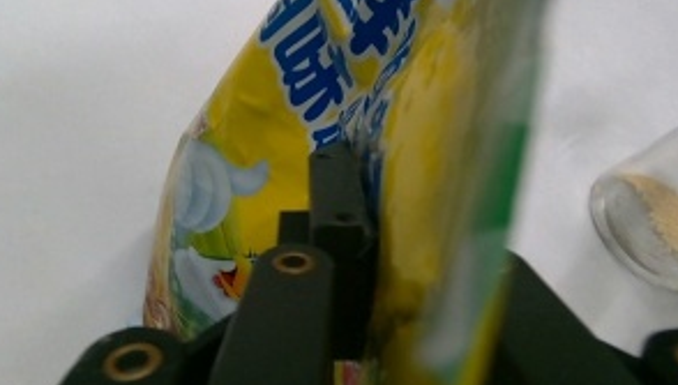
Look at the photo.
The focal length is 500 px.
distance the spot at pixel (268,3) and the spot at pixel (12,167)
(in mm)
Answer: 165 mm.
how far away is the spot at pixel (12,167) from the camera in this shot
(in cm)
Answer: 19.2 cm.
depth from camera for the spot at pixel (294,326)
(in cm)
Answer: 6.3 cm.
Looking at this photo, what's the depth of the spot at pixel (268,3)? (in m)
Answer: 0.288 m.
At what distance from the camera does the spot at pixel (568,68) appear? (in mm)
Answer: 363 mm.
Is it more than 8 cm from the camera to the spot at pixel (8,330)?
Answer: Yep.
